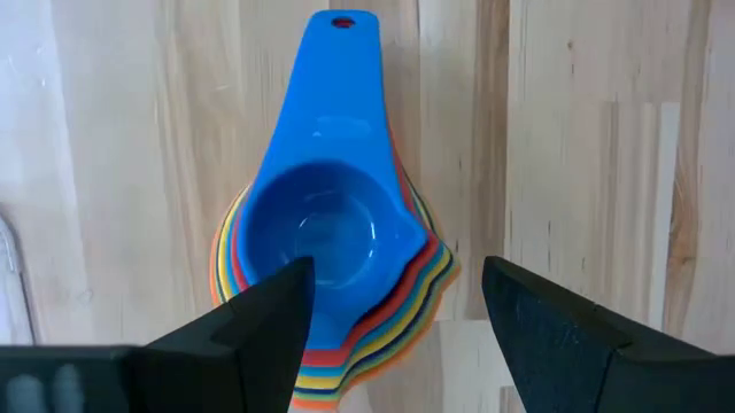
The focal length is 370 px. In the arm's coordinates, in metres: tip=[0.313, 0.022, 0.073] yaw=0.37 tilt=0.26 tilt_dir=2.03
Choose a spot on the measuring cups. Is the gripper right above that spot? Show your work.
Measuring cups: at (322, 230)
Going straight down, the gripper lands at: (403, 271)
Gap right in the picture ≈ -0.027 m
Gap up in the picture ≈ 0.011 m
Picture right, in the arm's axes = (cos(yaw), sin(yaw)) = (cos(0.37), sin(0.37)) = (0.932, 0.362)
Picture up, in the arm's axes = (-sin(yaw), cos(yaw)) = (-0.362, 0.932)
Move = gap right × picture right + gap up × picture up = -0.027 × (0.932, 0.362) + 0.011 × (-0.362, 0.932) = (-0.029, 0.000) m
Target = tip + move = (0.313, 0.022) + (-0.029, 0.000) = (0.284, 0.022) m
Distance to move = √((-0.029)² + 0.000²) = 0.029 m
Lined up (within 0.02 m)? 0.029 ≥ 0.02, so no
